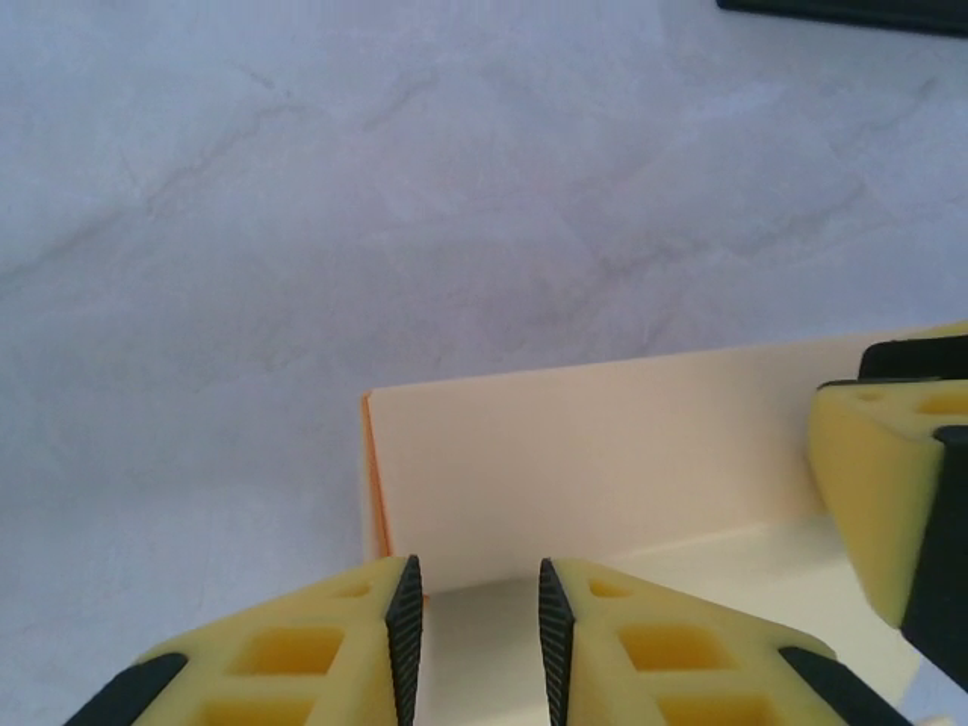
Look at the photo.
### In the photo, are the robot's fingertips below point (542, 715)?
No.

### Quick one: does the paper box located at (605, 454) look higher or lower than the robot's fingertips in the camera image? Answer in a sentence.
In the camera image, the paper box located at (605, 454) appears higher than the robot's fingertips.

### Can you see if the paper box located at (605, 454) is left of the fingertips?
No

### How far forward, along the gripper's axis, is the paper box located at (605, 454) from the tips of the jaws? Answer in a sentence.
The approach-axis offset between the TCP and the paper box located at (605, 454) is 0.030 meters.

